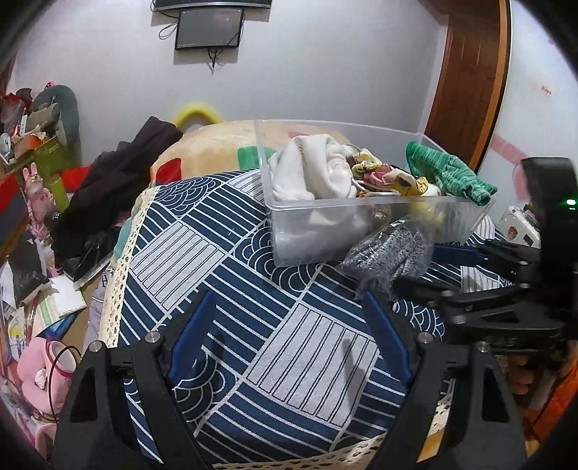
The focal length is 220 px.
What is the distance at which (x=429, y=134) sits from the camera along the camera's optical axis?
1.767m

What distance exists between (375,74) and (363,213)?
1.896m

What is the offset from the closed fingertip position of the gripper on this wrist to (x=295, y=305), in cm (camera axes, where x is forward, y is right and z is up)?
(3.2, 0.5, -2.0)

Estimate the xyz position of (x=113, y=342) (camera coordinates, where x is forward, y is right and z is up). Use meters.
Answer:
(0.114, -0.135, -0.083)

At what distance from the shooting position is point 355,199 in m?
0.140

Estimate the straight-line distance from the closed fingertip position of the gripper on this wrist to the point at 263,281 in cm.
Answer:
4.8

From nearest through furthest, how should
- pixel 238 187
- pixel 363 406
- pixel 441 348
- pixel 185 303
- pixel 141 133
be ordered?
pixel 441 348
pixel 363 406
pixel 185 303
pixel 238 187
pixel 141 133

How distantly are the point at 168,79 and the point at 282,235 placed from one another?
1.479m

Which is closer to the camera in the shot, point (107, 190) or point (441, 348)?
point (441, 348)

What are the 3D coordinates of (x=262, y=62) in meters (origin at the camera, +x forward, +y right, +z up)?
(1.124, -0.181, 1.117)

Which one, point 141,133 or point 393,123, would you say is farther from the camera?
point 393,123

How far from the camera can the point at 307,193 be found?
0.164 m

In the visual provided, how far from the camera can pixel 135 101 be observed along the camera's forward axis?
38.49 inches

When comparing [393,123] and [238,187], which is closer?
[238,187]

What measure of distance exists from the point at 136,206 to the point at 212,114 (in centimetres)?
111.5

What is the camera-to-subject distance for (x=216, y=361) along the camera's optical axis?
4.86 inches

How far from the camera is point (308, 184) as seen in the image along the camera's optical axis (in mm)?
168

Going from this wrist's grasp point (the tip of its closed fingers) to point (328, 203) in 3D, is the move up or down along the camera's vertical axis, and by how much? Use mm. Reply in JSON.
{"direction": "up", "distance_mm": 54}

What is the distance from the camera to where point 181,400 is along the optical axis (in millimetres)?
98

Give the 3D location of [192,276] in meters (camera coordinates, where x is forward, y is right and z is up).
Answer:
(0.168, -0.080, -0.035)

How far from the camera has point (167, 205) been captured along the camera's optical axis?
22.1 cm

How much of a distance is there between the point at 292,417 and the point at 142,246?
0.630ft

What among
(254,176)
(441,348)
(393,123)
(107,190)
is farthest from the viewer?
(393,123)

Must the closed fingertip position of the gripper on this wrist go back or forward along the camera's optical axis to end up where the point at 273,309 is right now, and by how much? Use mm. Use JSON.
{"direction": "forward", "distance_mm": 27}

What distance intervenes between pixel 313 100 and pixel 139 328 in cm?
169.3

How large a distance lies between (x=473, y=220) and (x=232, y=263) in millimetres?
273

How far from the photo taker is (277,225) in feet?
0.484
